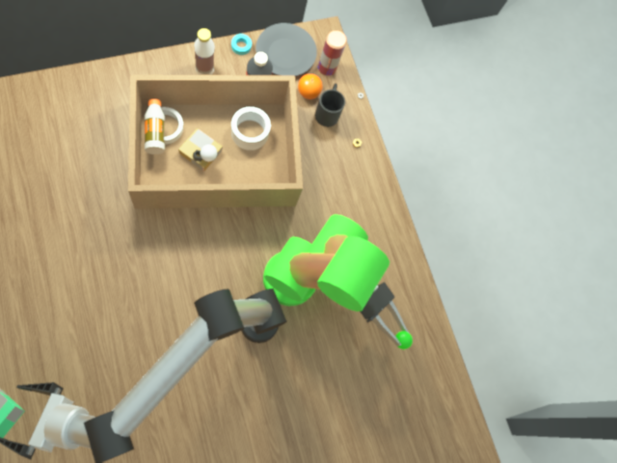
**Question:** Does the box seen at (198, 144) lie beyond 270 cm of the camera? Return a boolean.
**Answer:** False

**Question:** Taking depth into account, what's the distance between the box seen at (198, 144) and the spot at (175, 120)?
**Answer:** 10 cm

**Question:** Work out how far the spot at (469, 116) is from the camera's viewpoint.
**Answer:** 277 cm

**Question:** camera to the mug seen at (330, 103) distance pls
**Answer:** 160 cm

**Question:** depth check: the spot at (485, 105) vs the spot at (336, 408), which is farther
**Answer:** The spot at (485, 105)

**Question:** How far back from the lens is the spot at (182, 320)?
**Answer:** 138 cm

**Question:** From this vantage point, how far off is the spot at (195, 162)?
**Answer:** 148 cm

